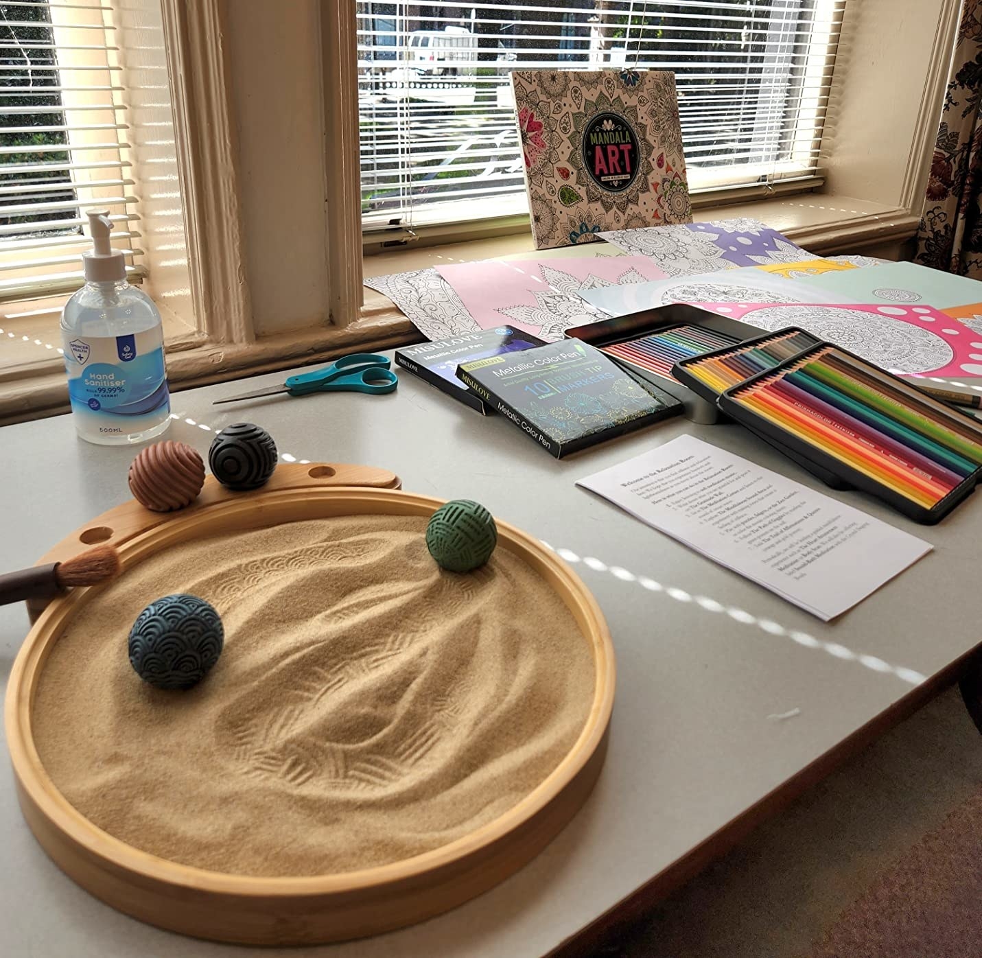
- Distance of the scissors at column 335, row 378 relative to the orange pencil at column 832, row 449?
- around 0.44 m
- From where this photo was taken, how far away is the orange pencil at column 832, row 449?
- around 1.11 m
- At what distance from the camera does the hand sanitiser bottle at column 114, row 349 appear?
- around 1.09 m
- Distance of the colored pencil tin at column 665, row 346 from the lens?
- around 1.32 m
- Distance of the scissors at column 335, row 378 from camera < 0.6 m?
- nope
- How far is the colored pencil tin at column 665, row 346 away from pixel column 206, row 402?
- around 0.44 m
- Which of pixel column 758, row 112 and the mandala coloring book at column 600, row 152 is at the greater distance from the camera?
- pixel column 758, row 112
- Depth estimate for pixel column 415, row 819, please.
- around 0.81 m
